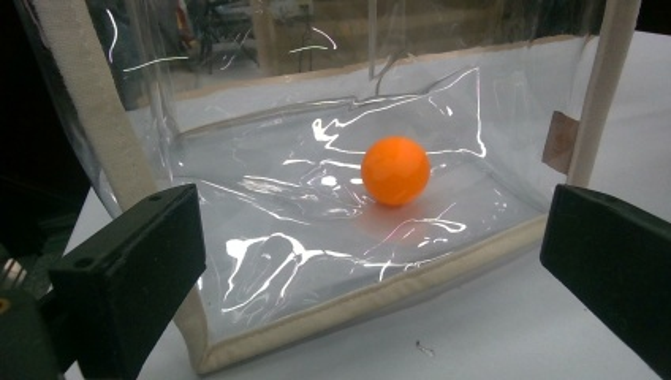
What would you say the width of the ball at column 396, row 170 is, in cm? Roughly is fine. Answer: 4
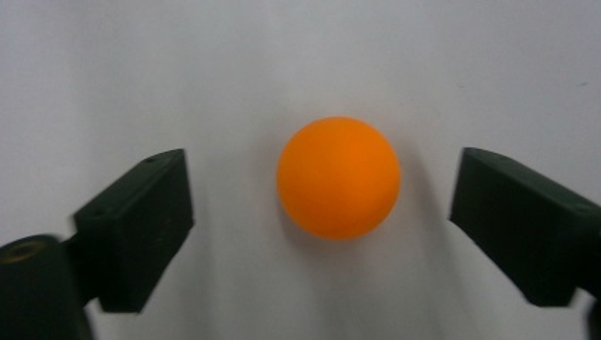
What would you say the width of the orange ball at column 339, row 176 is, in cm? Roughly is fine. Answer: 4
